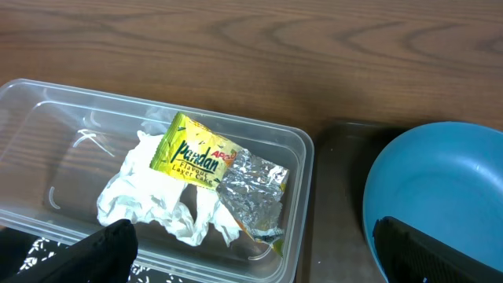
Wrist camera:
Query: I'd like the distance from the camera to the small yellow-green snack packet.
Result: 9.5 inches
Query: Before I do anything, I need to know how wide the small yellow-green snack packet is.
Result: 2.5 inches
